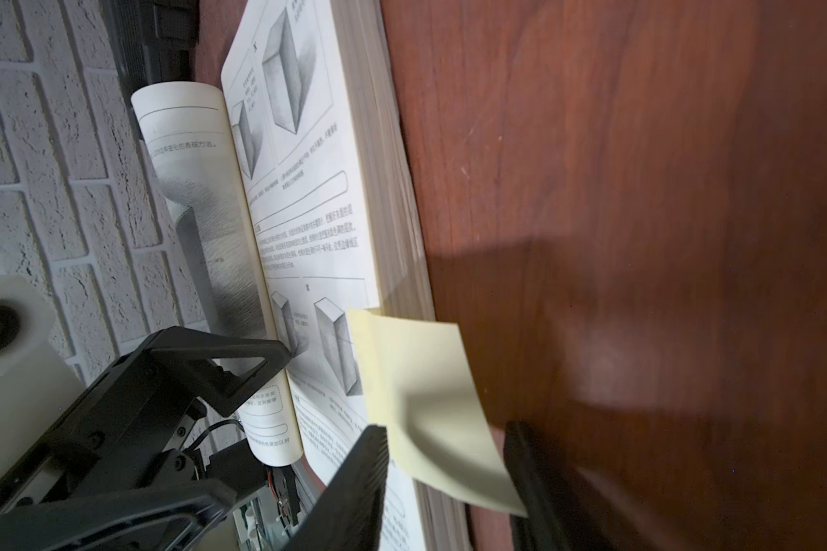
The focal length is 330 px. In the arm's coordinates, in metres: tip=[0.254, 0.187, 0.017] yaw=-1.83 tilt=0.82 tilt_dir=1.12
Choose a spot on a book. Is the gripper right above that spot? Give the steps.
Book: pixel (278, 158)
Going straight down, the gripper lands at: (451, 444)
Gap right in the image: about -0.124 m
Gap up in the image: about 0.071 m
Image right, in the arm's axes = (cos(yaw), sin(yaw)) = (cos(-1.83), sin(-1.83)) = (-0.256, -0.967)
Image up, in the arm's axes = (-sin(yaw), cos(yaw)) = (0.967, -0.256)
Move = gap right * image right + gap up * image up = -0.124 * (-0.256, -0.967) + 0.071 * (0.967, -0.256) = (0.100, 0.102) m
Target = tip + move = (0.254, 0.187) + (0.100, 0.102) = (0.354, 0.289) m
Length of the move = sqrt(0.100^2 + 0.102^2) = 0.143 m
Lined up (within 0.02 m)? 0.143 >= 0.02, so no
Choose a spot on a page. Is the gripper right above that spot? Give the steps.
Page: pixel (179, 109)
Going straight down, the gripper lands at: (451, 444)
Gap right in the image: about -0.223 m
Gap up in the image: about 0.096 m
Image right, in the arm's axes = (cos(yaw), sin(yaw)) = (cos(-1.83), sin(-1.83)) = (-0.256, -0.967)
Image up, in the arm's axes = (-sin(yaw), cos(yaw)) = (0.967, -0.256)
Move = gap right * image right + gap up * image up = -0.223 * (-0.256, -0.967) + 0.096 * (0.967, -0.256) = (0.150, 0.191) m
Target = tip + move = (0.254, 0.187) + (0.150, 0.191) = (0.404, 0.378) m
Length of the move = sqrt(0.150^2 + 0.191^2) = 0.243 m
Lined up (within 0.02 m)? 0.243 >= 0.02, so no
